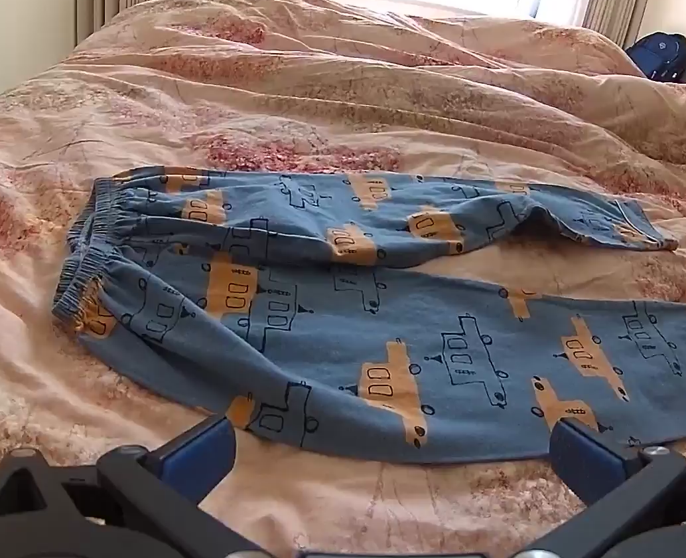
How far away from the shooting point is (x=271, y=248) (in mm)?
415

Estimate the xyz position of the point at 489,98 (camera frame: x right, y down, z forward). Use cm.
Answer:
(23.5, -30.0, 75.0)

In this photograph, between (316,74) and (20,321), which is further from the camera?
(316,74)

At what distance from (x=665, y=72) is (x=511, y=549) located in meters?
2.519

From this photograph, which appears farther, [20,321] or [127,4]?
[127,4]

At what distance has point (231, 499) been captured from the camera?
253 millimetres

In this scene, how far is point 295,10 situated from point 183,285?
3.277 feet

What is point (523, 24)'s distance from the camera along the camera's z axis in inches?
51.18

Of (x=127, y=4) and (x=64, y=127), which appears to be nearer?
(x=64, y=127)

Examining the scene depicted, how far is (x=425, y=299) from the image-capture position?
41.7 centimetres

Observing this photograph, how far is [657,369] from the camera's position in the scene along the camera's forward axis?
1.204 ft

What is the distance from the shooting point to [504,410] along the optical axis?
0.319 m

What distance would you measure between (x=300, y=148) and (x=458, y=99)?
0.959 ft

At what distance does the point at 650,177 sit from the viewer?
70.2 centimetres

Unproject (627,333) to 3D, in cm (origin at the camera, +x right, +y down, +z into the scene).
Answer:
(26.7, 4.9, 40.6)

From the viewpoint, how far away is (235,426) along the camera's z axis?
0.299 m

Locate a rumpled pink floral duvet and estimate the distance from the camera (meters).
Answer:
[387, 93], 0.751 meters

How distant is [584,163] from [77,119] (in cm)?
75.6
